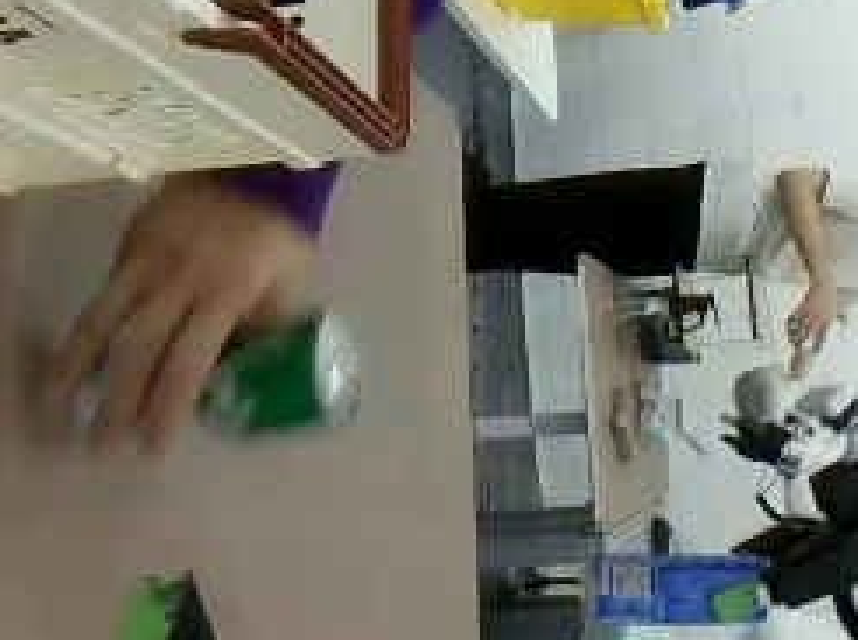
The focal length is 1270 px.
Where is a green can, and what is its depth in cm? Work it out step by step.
Position in the image: (285, 375)
Opposite edges: (269, 329), (284, 430)
Apparent size = √((284 - 269)² + (430 - 329)²) = 102 px
True size ≈ 4.4 cm
Depth = focal length × true size / apparent size = 1270 × 4.4 / 102 = 54.8 cm
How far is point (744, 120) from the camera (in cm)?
345.8
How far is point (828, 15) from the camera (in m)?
3.395
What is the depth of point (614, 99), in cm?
359.0
